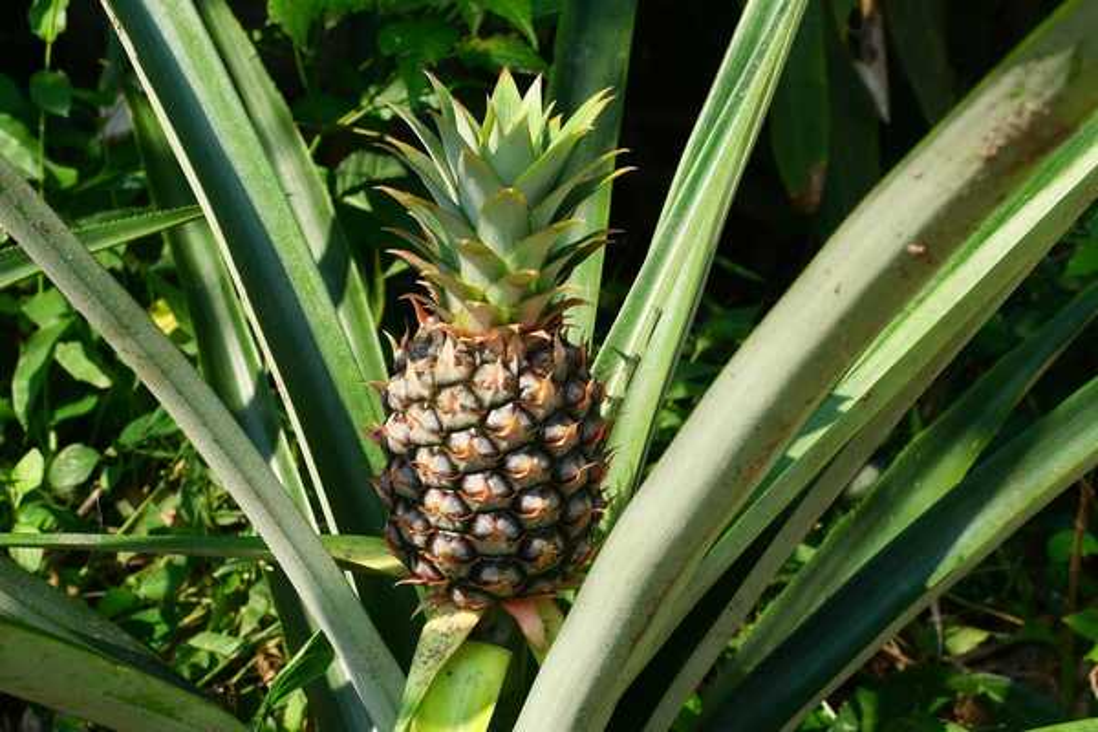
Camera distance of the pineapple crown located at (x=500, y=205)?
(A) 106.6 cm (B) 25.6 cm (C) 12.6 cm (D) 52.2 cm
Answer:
A
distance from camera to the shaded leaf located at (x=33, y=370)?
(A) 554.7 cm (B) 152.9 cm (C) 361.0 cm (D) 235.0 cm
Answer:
B
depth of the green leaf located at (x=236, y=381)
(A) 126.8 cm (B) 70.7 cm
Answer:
A
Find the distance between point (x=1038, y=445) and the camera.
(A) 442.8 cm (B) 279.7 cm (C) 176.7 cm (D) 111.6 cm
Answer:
D
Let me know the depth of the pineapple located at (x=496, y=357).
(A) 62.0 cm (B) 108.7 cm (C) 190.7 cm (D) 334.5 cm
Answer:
B
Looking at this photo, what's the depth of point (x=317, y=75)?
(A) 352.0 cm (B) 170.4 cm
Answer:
B
